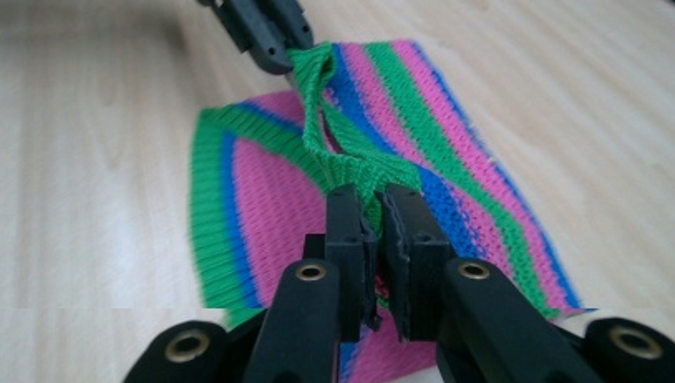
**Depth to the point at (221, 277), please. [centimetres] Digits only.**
16.0

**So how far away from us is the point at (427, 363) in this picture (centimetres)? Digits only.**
13.2

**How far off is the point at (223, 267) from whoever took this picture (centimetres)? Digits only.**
16.2

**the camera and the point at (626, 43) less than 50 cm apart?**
yes

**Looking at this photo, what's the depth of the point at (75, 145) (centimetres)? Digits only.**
19.3

